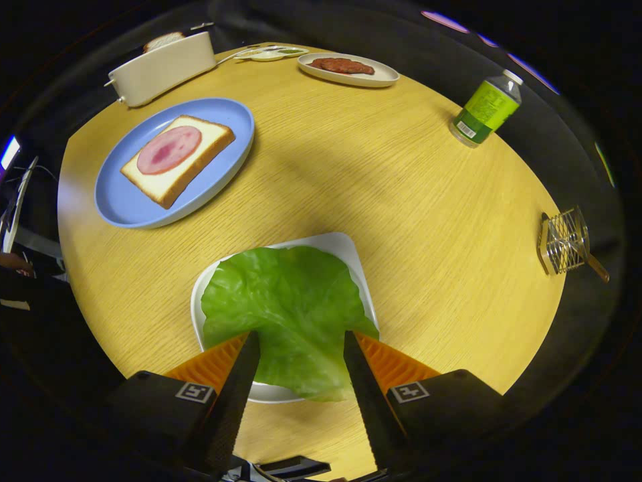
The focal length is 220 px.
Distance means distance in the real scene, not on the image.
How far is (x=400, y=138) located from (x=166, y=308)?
33.2 cm

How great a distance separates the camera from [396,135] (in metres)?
0.24

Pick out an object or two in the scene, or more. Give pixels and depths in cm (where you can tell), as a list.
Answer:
- small white tray [350,249]: 17.3 cm
- blue plate [140,205]: 16.3 cm
- green bottle [486,110]
- toaster [161,69]
- bread [175,185]: 16.0 cm

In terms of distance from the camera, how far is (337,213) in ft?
0.63

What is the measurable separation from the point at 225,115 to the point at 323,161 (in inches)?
5.50

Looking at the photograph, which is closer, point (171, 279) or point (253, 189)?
point (171, 279)

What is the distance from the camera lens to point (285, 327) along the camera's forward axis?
131 mm

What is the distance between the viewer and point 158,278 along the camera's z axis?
0.15 meters

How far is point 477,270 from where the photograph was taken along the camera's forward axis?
0.18 meters

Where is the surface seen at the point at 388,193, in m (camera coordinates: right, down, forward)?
(0.067, -0.053, 0.205)

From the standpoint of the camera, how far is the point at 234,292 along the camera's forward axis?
13.6 cm

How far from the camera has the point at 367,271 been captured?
0.18 m

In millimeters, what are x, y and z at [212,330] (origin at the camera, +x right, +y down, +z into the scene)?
(-75, 72, 128)

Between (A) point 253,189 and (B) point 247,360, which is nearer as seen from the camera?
(B) point 247,360

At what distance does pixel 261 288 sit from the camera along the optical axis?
137 mm

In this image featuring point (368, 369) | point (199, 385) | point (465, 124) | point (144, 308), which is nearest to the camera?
point (199, 385)

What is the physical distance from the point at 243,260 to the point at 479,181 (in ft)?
1.00
